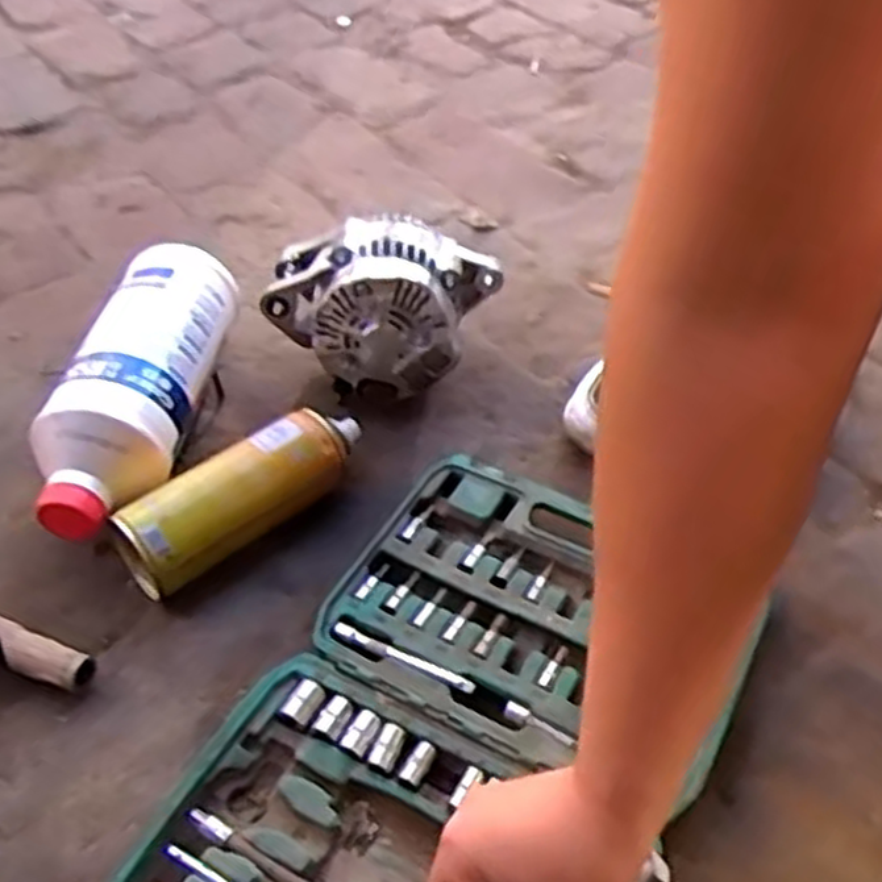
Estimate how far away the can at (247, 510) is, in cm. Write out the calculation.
Edge pixels: (125, 565), (360, 427)
Actual size ≈ 19.2 cm
Apparent size = √((360 − 125)² + (565 − 427)²) = 273 px
Focal length ≈ 960 px
Depth = focal length × actual size ÷ apparent size = 960 × 19.2 ÷ 273 = 67.5 cm
